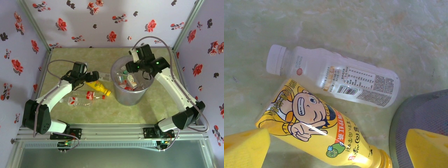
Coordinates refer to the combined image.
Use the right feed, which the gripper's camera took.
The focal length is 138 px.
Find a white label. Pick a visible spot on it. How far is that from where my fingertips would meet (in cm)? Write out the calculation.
Where the fingertips would meet: pixel (337, 126), depth ~ 9.5 cm
White label: pixel (343, 81), depth ~ 18.8 cm
Forward = object depth - fingertip depth = 18.8 - 9.5 = 9.3 cm
Right of the fingertips ~ 0.9 cm
Down from the fingertips ~ -3.3 cm
Distance = sqrt(forward**2 + right**2 + down**2) = sqrt(9.3**2 + 0.9**2 + (-3.3)**2) = 9.9 cm
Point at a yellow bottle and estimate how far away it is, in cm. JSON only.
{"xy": [318, 131], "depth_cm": 15.3}
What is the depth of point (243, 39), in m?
0.210
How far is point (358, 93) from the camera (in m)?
0.202
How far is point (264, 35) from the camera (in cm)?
22.2
